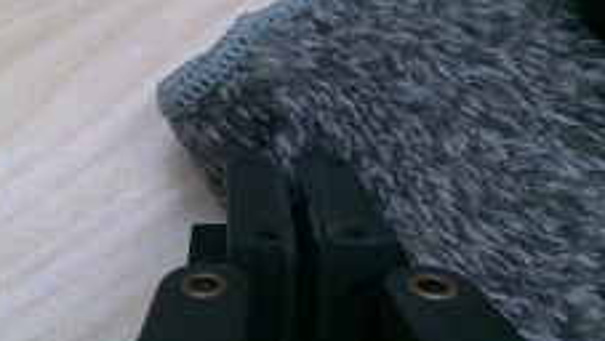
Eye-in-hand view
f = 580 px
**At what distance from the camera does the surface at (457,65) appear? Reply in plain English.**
4.6 inches.

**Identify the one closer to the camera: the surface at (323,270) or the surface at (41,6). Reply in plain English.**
It looks like the surface at (323,270) is nearer.

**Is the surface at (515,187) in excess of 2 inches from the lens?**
Yep

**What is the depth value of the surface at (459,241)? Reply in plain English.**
About 3.9 inches.

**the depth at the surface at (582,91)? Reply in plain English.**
4.6 inches from the camera.

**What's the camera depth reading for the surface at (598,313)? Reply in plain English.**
I'd say 3.7 inches.

